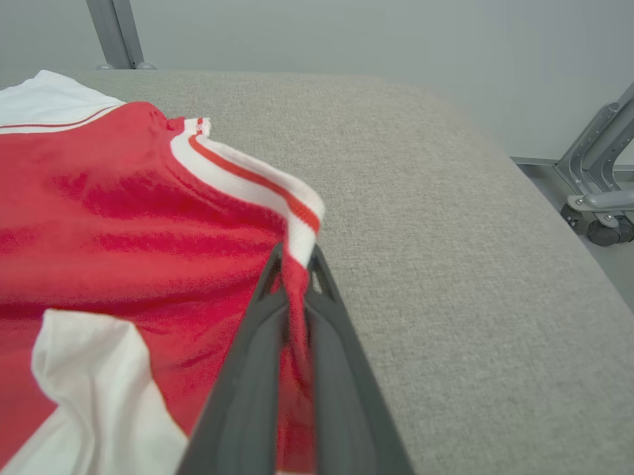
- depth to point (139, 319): 14 centimeters
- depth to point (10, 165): 18 centimeters
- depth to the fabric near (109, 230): 16 centimeters
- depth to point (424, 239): 19 centimeters
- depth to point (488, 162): 26 centimeters
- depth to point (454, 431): 13 centimeters
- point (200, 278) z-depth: 15 centimeters
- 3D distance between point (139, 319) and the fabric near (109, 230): 5 centimeters
